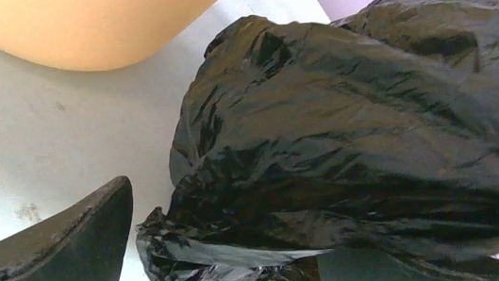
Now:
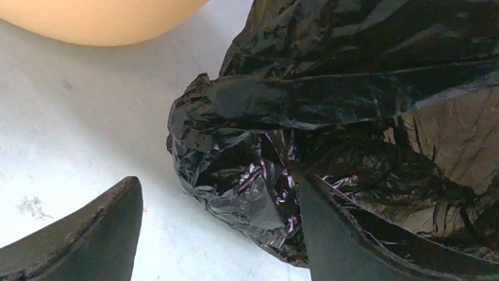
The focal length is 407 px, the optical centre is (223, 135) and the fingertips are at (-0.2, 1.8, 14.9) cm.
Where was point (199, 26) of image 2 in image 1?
[178, 49]
